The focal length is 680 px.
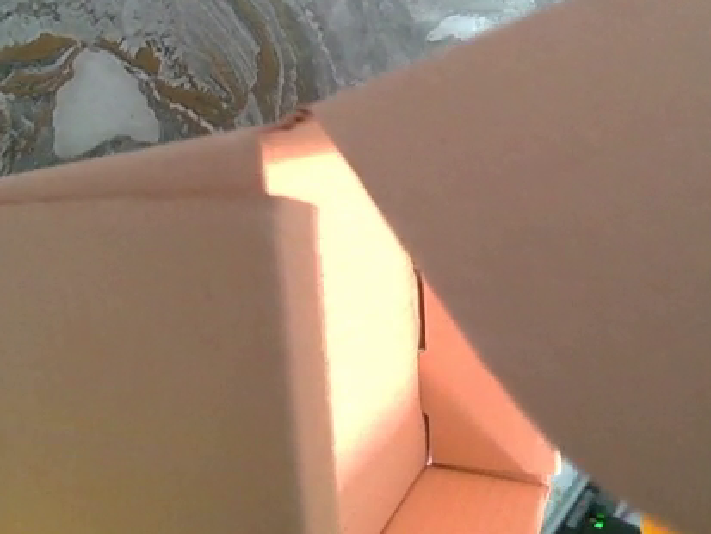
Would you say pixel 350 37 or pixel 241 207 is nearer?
pixel 241 207

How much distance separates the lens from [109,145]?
0.391 feet

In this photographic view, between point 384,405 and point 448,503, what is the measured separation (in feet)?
0.139

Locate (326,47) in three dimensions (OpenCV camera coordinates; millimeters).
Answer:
(-7, -53, 160)

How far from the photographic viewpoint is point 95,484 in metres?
0.063

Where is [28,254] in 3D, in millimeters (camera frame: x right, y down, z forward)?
(-29, -1, 60)

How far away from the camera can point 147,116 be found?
12.4cm

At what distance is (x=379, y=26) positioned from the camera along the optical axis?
6.88 inches

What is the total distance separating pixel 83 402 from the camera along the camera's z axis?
2.40 inches

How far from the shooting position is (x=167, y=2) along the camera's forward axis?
0.399ft

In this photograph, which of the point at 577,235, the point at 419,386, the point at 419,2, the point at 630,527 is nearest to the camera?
the point at 577,235

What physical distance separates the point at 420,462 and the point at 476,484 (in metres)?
0.018

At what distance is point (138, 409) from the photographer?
0.059m

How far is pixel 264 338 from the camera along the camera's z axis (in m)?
0.053

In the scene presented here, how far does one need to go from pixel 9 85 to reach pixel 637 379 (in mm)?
99

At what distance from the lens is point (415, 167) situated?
0.052m

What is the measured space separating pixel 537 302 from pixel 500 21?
0.665 ft

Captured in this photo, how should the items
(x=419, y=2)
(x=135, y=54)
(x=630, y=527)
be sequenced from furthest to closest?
(x=630, y=527), (x=419, y=2), (x=135, y=54)

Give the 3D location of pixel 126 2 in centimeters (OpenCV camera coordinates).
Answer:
(-4.0, -4.6, 11.5)

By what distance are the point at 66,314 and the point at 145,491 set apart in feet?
0.057

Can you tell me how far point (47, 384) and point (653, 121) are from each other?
55 mm

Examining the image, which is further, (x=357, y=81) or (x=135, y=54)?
(x=357, y=81)

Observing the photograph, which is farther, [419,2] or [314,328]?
[419,2]
